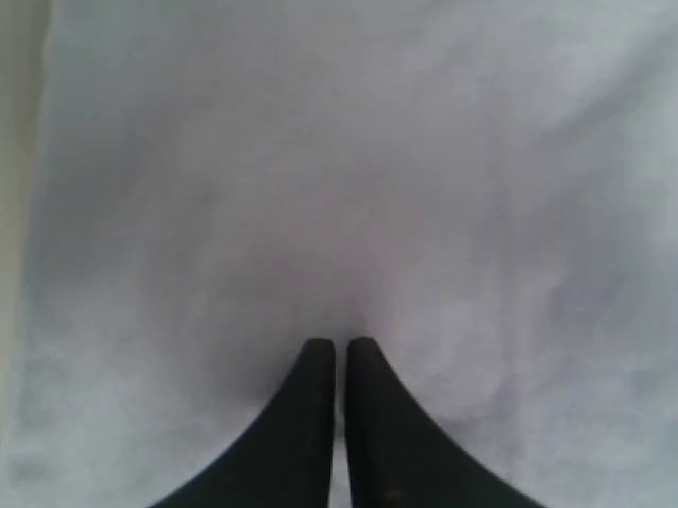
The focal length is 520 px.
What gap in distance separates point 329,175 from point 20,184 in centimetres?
7.2

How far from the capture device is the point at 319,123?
13.2 centimetres

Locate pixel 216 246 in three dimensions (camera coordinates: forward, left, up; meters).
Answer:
(0.122, 0.028, -0.003)

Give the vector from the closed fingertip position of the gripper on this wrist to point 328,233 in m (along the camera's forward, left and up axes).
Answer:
(0.003, 0.001, 0.032)

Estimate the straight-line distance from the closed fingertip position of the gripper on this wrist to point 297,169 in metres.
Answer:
0.05

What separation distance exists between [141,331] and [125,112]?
55 mm

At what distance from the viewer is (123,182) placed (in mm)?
126

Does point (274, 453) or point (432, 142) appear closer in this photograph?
point (274, 453)

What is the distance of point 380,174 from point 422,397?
53mm

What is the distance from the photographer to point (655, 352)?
117mm

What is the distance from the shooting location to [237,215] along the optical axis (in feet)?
0.41

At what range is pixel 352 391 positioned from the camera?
0.325ft

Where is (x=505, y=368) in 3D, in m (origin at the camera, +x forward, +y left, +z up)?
(0.117, -0.037, -0.030)

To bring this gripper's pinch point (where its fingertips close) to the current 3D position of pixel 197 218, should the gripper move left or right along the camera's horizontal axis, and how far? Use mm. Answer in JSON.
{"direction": "left", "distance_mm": 33}

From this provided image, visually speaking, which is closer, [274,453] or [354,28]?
[274,453]

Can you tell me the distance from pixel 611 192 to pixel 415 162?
0.158ft

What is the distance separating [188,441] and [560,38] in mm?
133

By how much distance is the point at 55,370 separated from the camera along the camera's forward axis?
111 mm

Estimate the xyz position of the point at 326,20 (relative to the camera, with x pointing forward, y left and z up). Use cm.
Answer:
(14.0, 0.3, 5.7)

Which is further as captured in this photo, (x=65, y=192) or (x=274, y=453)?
(x=65, y=192)

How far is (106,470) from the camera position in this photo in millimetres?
106

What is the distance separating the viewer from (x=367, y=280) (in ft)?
0.40

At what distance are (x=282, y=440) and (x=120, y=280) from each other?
0.06 meters

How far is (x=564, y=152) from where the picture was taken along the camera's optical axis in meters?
0.13
